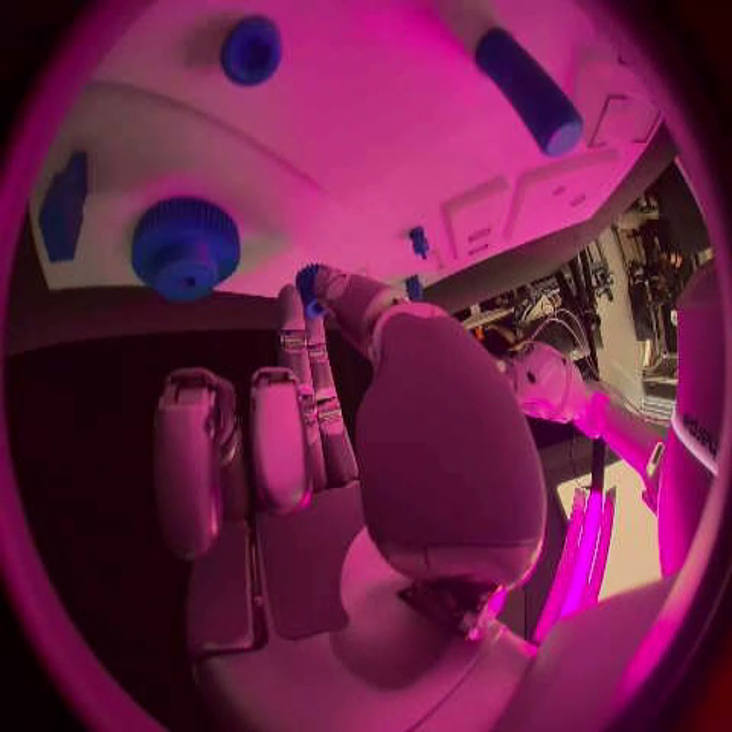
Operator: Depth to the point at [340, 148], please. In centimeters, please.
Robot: 7.0 centimeters from the camera.
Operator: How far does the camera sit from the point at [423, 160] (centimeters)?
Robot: Looks like 8.6 centimeters.
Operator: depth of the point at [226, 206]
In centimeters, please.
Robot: Roughly 7.9 centimeters from the viewpoint.
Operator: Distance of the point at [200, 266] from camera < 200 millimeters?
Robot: Yes
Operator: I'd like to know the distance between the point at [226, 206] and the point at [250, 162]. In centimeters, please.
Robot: 2.6 centimeters or so.
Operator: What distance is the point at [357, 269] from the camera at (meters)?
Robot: Looks like 0.191 meters.
